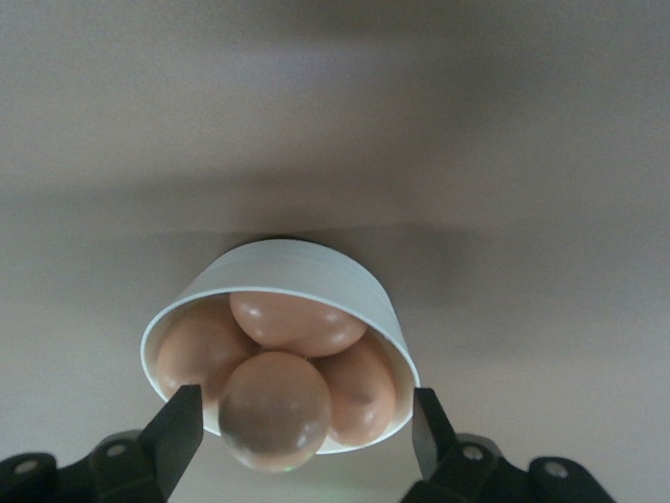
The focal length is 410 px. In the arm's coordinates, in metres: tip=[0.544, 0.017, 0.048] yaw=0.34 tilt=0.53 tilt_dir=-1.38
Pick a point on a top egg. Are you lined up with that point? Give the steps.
Top egg: at (275, 411)
Where the gripper would land: (311, 400)
Error right in the picture ~ -0.009 m
Error up in the picture ~ 0.018 m (measured in the arm's xy plane; from this camera angle, the point appears below the landing spot)
Picture right, in the arm's axes = (cos(yaw), sin(yaw)) = (cos(0.34), sin(0.34)) = (0.943, 0.333)
Picture up, in the arm's axes = (-sin(yaw), cos(yaw)) = (-0.333, 0.943)
Move = error right * picture right + error up * picture up = -0.009 * (0.943, 0.333) + 0.018 * (-0.333, 0.943) = (-0.014, 0.014) m
New position = tip + move = (0.544, 0.017) + (-0.014, 0.014) = (0.530, 0.031) m
Distance to move = sqrt((-0.014)**2 + 0.014**2) = 0.01980 m
Lined up (within 0.02 m)? 0.01980 < 0.02, so yes
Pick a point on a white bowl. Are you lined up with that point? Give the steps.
White bowl: at (304, 272)
Where the gripper would land: (311, 400)
Error right in the picture ~ -0.004 m
Error up in the picture ~ 0.049 m
Picture right, in the arm's axes = (cos(yaw), sin(yaw)) = (cos(0.34), sin(0.34)) = (0.943, 0.333)
Picture up, in the arm's axes = (-sin(yaw), cos(yaw)) = (-0.333, 0.943)
Move = error right * picture right + error up * picture up = -0.004 * (0.943, 0.333) + 0.049 * (-0.333, 0.943) = (-0.020, 0.045) m
New position = tip + move = (0.544, 0.017) + (-0.020, 0.045) = (0.524, 0.062) m
Distance to move = sqrt((-0.020)**2 + 0.045**2) = 0.049 m
Lined up (within 0.02 m)? 0.049 >= 0.02, so no
